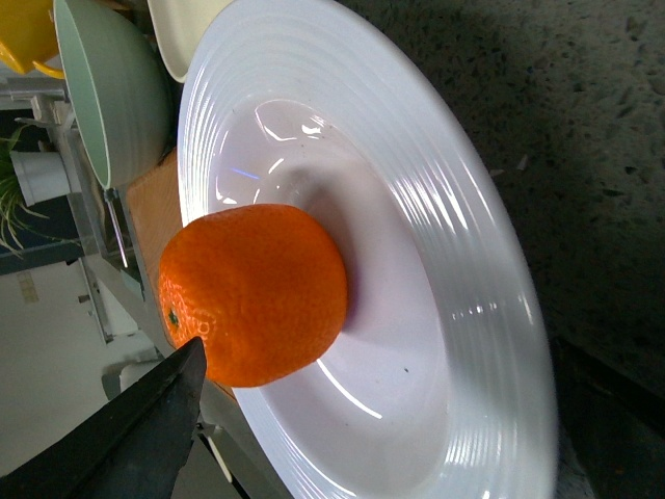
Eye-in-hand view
<question>Give the depth of point [272, 172] relative to the camera.</question>
<answer>about 18.3 cm</answer>
<question>Estimate the camera's range to point [171, 100].</question>
<answer>about 31.9 cm</answer>
<question>Depth to point [457, 98], please.</question>
<answer>about 11.4 cm</answer>
<question>Report the point-to-point distance between point [171, 100] and point [68, 19].</question>
<answer>about 9.6 cm</answer>
